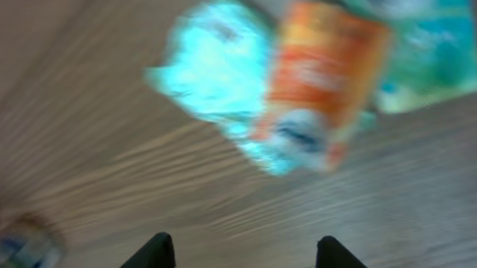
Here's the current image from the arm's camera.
Let me know the length of the packet at pixel <333, 43>.
A. 23 cm
B. 13 cm
C. 8 cm
D. 41 cm
C
What would you say the width of the packet at pixel <333, 43> is?
A. 2 cm
B. 3 cm
C. 9 cm
D. 5 cm
D
